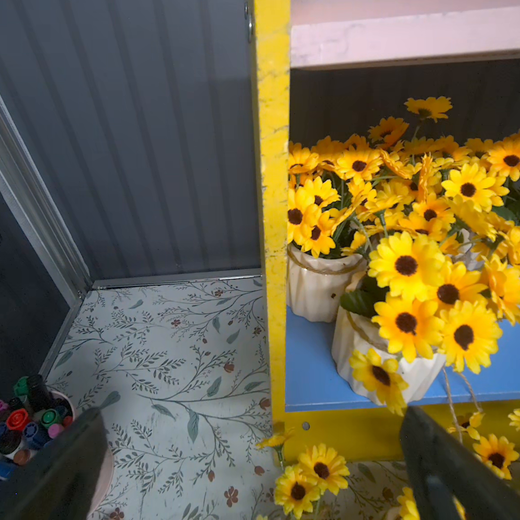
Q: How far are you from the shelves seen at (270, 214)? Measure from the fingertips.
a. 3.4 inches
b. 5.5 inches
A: a.
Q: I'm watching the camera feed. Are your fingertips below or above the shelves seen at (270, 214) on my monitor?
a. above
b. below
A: b.
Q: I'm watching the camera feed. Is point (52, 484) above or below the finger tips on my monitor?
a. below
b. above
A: a.
